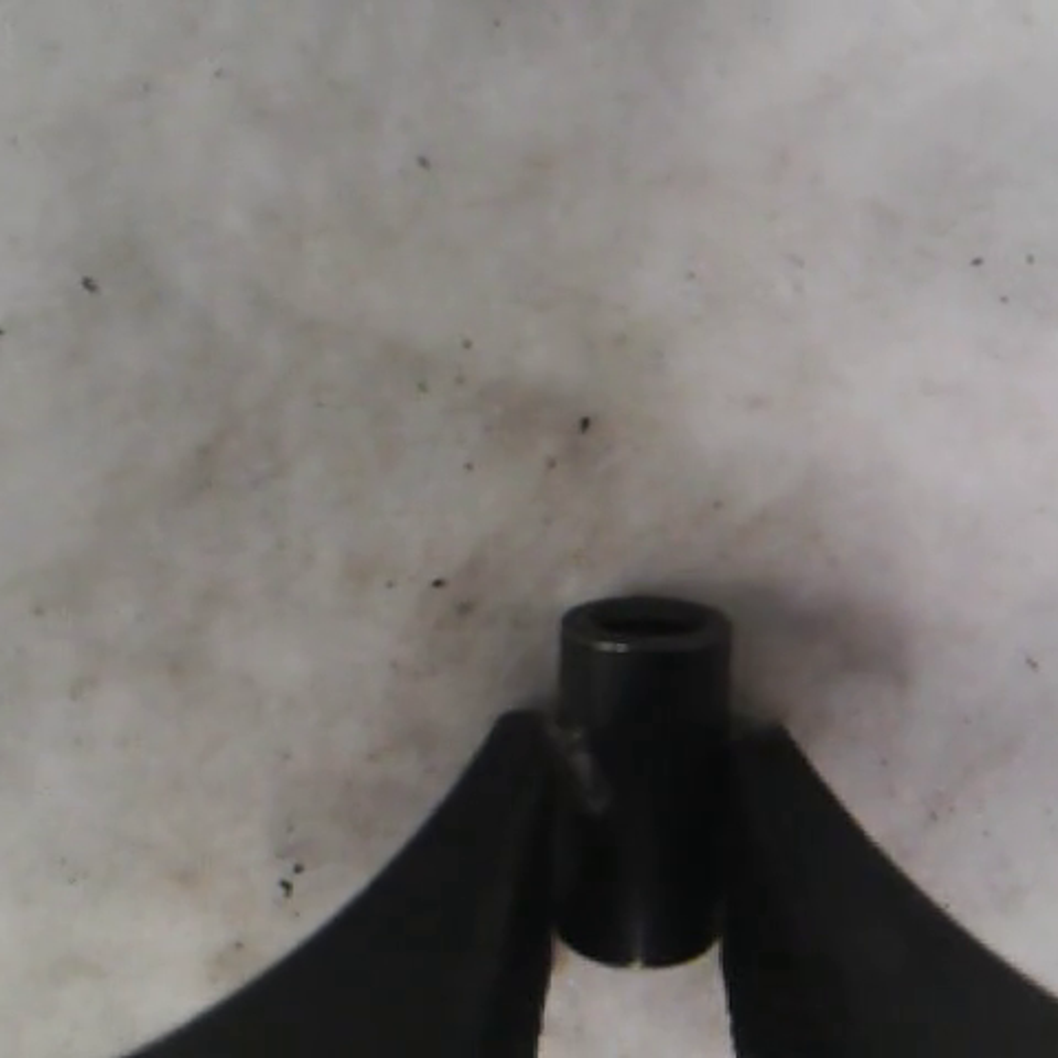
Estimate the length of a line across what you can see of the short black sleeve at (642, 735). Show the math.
True size ≈ 3.6 cm
Endpoints: (642, 596), (642, 966)
Size in pixels = 966 - 596 = 370 px
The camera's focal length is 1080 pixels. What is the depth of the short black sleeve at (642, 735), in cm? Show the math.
Depth = focal length × true size / size in pixels = 1080 × 3.6 / 370 = 10.5 cm
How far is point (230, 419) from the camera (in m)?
0.114
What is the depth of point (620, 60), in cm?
11.0
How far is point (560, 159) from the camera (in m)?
0.112
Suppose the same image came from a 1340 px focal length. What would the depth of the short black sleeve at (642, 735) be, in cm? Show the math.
Depth = focal length × true size / size in pixels = 1340 × 3.6 / 370 = 13.0 cm
